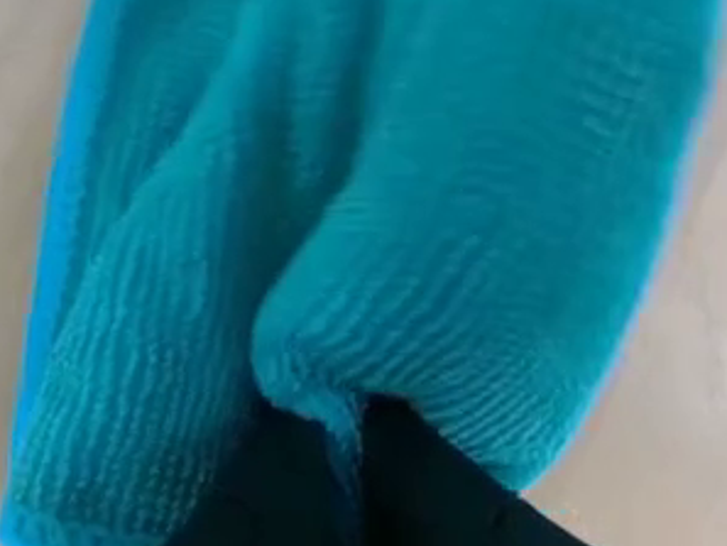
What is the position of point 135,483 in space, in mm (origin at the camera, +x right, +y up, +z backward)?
(-28, -26, -96)

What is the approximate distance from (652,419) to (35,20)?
0.103 m

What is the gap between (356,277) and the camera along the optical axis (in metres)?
0.098

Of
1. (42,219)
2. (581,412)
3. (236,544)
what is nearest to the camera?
(236,544)

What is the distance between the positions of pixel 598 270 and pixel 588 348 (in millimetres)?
11

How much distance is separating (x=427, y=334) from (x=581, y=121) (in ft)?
0.120

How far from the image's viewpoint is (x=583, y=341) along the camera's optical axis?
0.368ft

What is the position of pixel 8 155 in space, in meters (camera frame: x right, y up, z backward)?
(-0.043, 0.014, -0.091)

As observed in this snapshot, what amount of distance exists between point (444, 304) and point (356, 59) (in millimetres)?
34

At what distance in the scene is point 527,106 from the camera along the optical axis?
0.352ft

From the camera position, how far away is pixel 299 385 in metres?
0.097

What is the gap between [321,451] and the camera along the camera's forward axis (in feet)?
0.269

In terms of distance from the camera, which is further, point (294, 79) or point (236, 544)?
point (294, 79)

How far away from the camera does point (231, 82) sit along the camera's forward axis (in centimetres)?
9.8

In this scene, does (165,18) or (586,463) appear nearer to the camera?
(165,18)

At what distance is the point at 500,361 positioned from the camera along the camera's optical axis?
10.5 cm

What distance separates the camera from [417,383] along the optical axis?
0.100 meters

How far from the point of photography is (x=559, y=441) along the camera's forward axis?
0.369 feet

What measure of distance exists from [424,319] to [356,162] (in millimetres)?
22

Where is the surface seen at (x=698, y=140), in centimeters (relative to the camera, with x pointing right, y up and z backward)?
(4.8, 1.9, -12.0)

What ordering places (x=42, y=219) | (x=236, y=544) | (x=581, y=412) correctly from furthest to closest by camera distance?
(x=581, y=412) > (x=42, y=219) > (x=236, y=544)

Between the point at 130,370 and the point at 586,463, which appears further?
the point at 586,463
